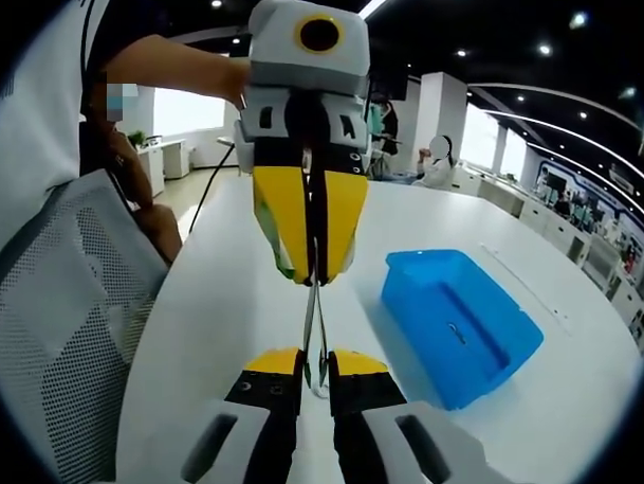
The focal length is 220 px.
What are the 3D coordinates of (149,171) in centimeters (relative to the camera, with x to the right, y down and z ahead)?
(-235.1, -100.1, 228.4)

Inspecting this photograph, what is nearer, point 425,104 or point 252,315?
point 252,315

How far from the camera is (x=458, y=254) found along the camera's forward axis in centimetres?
25.0

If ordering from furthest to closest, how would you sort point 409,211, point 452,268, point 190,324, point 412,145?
point 412,145 > point 409,211 > point 452,268 > point 190,324

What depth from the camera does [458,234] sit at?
440mm

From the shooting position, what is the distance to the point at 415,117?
3828mm

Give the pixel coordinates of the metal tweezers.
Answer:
[310, 319]

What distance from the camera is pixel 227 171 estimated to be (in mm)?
3605

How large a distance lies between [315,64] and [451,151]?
7.530 feet

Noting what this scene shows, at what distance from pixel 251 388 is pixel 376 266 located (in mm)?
254

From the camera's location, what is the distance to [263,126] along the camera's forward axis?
0.104m

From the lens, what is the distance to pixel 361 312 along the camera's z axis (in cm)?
22.0

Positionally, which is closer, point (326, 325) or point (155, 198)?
point (326, 325)

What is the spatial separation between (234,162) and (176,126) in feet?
4.973

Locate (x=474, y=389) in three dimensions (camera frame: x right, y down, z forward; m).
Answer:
(0.106, 0.099, 0.101)

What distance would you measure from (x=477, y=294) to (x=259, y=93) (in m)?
0.295

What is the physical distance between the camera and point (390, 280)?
0.728 feet

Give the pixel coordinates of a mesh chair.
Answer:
(62, 340)

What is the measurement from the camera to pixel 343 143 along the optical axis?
0.373 ft
